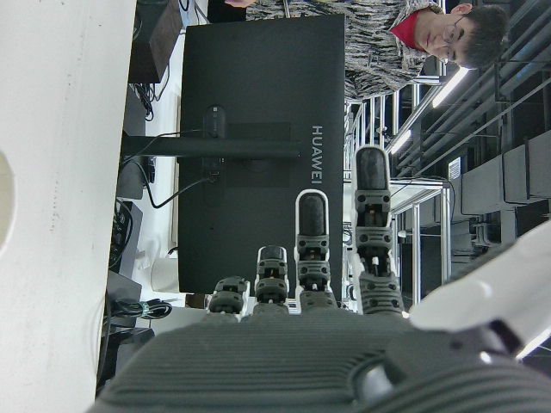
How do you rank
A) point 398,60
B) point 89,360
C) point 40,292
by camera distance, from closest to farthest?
point 40,292
point 89,360
point 398,60

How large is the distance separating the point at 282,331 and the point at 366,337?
0.021m

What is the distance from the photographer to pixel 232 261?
2.481 feet

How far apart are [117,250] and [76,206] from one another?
0.836 ft

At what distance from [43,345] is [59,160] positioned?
0.196m

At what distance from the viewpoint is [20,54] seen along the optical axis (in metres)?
0.367

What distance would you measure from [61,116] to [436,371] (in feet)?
1.511

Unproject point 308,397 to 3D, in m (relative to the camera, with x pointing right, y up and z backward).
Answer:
(0.007, -0.043, -0.091)

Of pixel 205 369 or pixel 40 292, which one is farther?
pixel 40 292

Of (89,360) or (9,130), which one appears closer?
(9,130)

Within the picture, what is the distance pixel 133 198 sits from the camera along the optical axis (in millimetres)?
786

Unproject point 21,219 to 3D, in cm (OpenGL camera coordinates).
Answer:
(-24.0, -1.0, -37.5)

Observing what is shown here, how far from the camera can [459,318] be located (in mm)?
97

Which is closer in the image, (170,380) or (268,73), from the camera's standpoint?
(170,380)

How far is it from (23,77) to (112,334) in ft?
1.543

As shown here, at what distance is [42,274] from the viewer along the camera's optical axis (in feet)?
1.344

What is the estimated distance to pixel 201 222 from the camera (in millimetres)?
770

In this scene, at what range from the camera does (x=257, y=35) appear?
30.13 inches

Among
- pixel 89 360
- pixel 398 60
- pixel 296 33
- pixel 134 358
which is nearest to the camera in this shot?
pixel 134 358

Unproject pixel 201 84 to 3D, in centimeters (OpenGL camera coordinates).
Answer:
(-14.6, 24.3, -78.1)

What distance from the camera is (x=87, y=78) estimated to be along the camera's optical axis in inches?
18.98

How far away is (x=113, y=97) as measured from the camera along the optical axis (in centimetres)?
54.7

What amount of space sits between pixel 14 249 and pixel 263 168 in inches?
17.68
